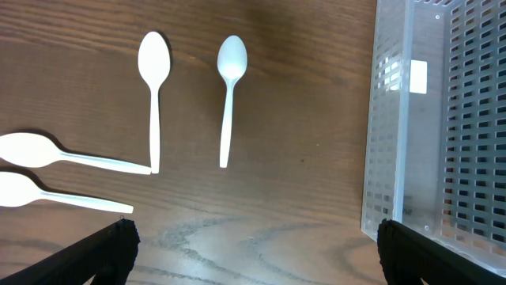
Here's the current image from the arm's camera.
The gripper's remaining advance to be level with the container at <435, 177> is 21.7 centimetres.
The forward distance from the fingertips along the gripper's axis to the white plastic spoon at <28, 150> is 18.8 centimetres.
